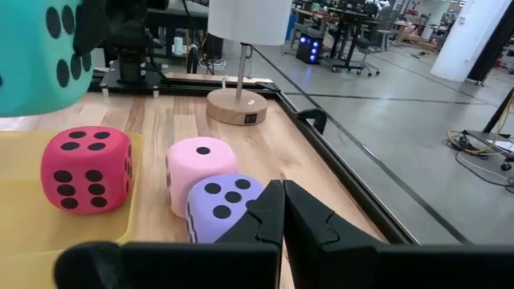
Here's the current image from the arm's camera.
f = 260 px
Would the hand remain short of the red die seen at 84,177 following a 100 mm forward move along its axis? Yes.
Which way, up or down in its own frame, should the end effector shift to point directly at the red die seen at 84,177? down
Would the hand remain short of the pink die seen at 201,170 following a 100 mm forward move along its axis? Yes.
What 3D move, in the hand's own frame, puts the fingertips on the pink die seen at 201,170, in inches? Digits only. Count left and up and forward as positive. [2.9, -2.9, 6.5]
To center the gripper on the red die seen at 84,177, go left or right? left
